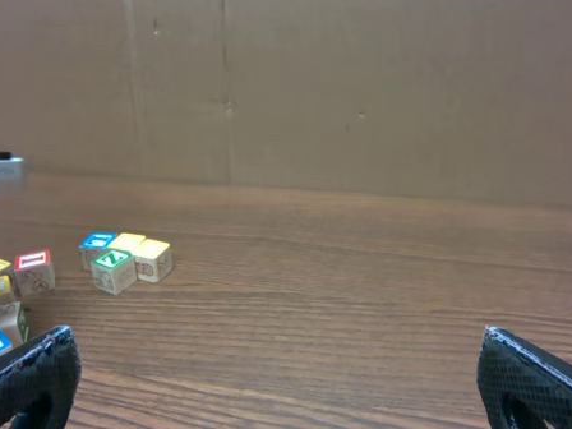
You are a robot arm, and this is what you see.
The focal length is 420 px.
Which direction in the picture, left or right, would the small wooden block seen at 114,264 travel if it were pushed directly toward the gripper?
right
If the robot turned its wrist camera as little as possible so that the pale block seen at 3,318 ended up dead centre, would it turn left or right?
left
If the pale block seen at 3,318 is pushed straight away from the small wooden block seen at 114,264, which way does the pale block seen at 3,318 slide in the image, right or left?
left
